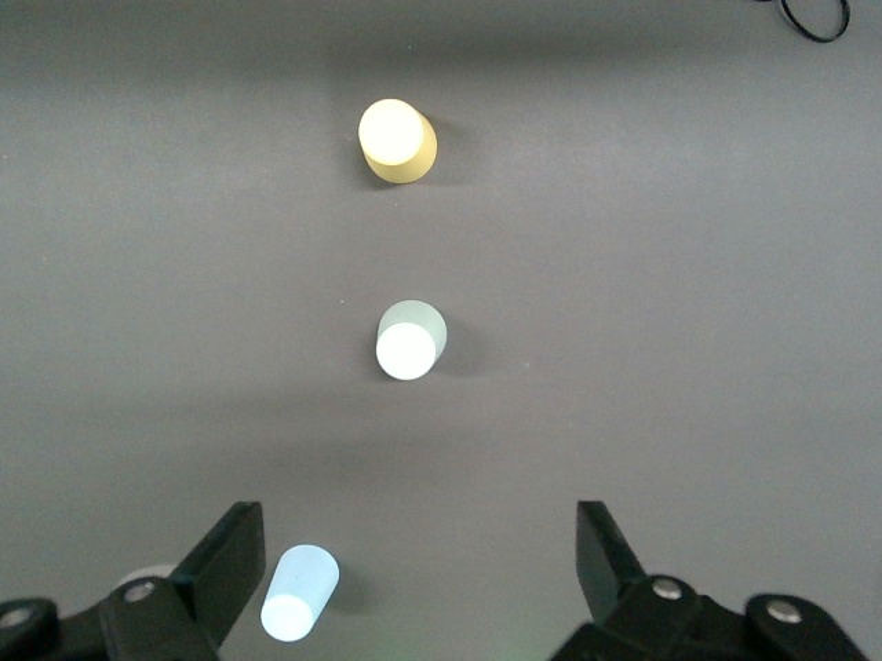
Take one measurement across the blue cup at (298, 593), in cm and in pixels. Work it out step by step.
Actual size ≈ 6.5 cm
Opposite edges: (272, 580), (324, 606)
Size in the image = √((324 - 272)² + (606 - 580)²) = 58 px
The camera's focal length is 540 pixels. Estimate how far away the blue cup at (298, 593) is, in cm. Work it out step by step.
Distance from the camera = focal length · actual size / size in the image = 540 · 6.5 / 58 = 60.5 cm
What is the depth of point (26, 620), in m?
0.095
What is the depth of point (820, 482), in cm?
61.7
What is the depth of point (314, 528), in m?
0.640
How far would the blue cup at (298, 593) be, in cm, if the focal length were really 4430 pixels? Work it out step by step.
Distance from the camera = focal length · actual size / size in the image = 4430 · 6.5 / 58 = 496.5 cm
